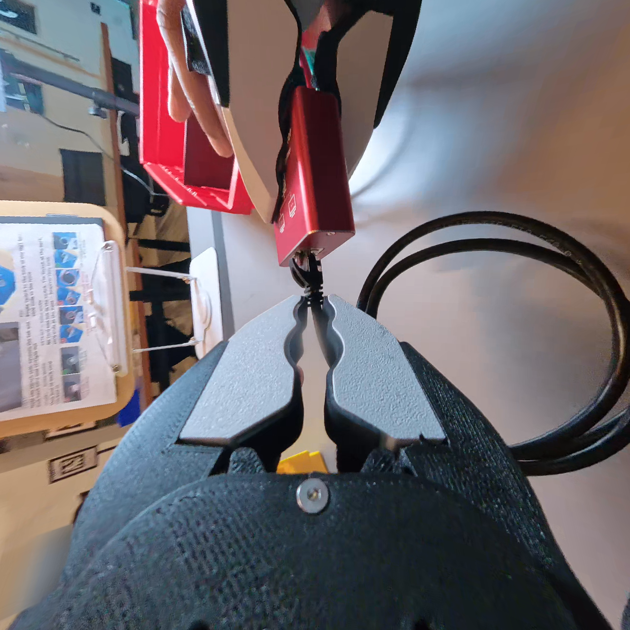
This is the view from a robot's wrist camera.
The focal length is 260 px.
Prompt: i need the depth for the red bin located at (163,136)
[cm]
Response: About 45.6 cm.

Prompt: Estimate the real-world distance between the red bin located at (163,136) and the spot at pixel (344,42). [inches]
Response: roughly 18.8 in

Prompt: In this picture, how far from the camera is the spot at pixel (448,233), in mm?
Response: The depth is 178 mm.

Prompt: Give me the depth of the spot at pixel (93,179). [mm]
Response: It's 2021 mm away.

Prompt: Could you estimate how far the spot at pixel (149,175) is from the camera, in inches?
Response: It's about 75.8 in away.

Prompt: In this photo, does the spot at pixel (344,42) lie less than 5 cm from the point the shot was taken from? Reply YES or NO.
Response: NO

